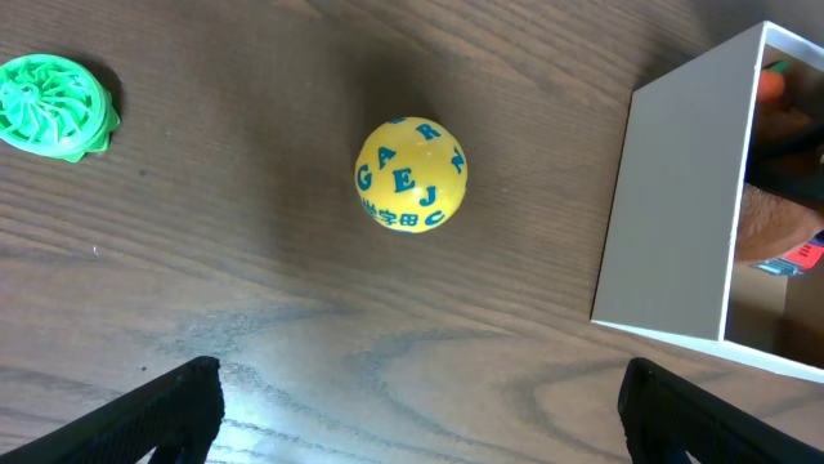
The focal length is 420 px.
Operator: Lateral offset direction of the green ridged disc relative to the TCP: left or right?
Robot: left
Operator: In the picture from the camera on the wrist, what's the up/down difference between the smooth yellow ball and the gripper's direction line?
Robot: up 0.4 centimetres
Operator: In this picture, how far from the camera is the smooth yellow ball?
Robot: 21.5 centimetres
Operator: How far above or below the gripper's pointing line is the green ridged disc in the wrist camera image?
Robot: up 3.7 centimetres
